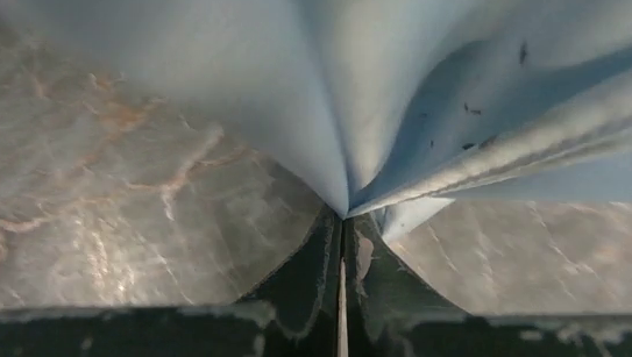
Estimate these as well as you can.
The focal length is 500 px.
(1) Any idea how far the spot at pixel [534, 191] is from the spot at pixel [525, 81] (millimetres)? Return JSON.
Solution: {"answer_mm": 41}
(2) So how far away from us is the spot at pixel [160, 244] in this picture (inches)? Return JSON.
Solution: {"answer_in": 6.3}
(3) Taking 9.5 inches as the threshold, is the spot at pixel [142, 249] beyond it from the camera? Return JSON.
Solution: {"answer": false}
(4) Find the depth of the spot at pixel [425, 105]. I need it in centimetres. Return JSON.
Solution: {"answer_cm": 16.6}
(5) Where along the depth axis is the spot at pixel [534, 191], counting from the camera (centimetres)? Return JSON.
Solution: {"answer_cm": 17.9}
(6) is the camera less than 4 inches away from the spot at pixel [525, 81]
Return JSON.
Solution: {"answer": false}
